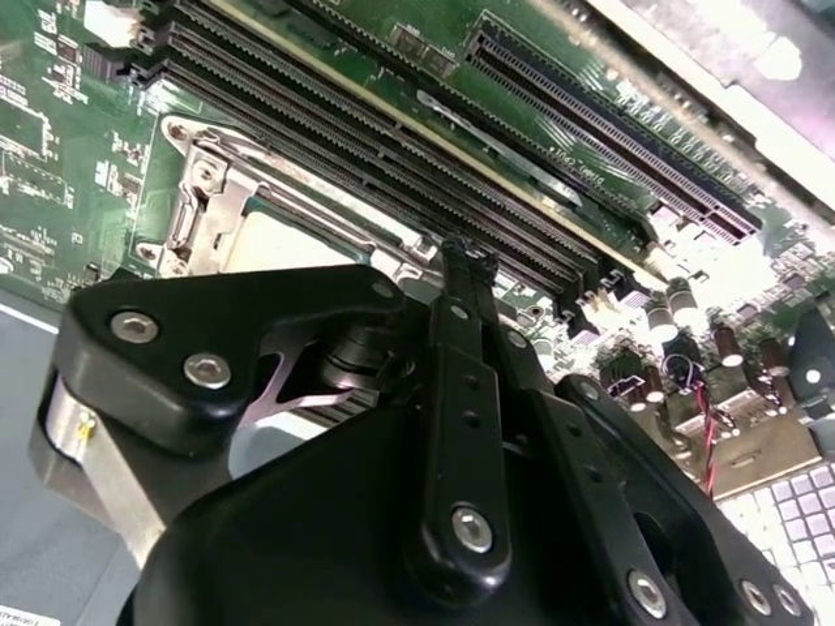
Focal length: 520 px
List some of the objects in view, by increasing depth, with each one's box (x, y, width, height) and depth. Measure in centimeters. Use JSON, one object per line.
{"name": "red wire", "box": [695, 385, 21, 113], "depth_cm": 16.5}
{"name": "green motherboard", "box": [0, 0, 832, 343], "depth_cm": 16.6}

